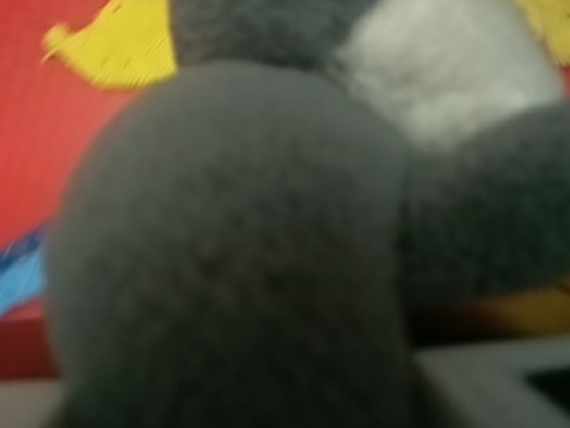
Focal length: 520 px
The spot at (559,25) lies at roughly 21.9 centimetres from the camera.
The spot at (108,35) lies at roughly 20.6 centimetres from the camera.
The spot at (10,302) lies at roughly 20.4 centimetres from the camera.
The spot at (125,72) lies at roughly 21.0 centimetres from the camera.
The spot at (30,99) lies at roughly 21.1 centimetres from the camera.
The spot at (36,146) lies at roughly 21.4 centimetres from the camera.
